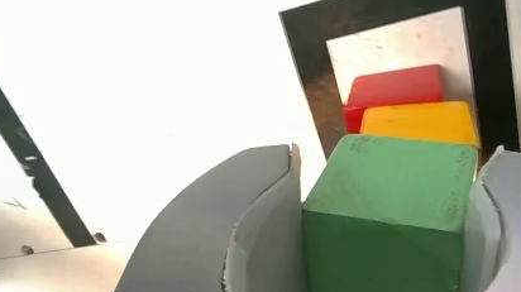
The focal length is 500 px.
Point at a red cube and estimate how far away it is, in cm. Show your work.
Position in the image: (393, 89)
Opposite edges: (346, 105), (444, 88)
Size in the image = sqrt((444 - 346)**2 + (105 - 88)**2) = 99 px
True size ~ 4.2 cm
Depth = focal length * true size / size in the image = 500 * 4.2 / 99 = 21.2 cm
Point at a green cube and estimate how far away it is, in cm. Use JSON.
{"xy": [386, 234], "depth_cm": 11.4}
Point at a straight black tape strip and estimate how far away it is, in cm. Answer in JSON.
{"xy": [13, 134], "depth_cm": 29.6}
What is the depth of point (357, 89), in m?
0.22
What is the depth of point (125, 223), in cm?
31.7
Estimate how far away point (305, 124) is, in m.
0.26
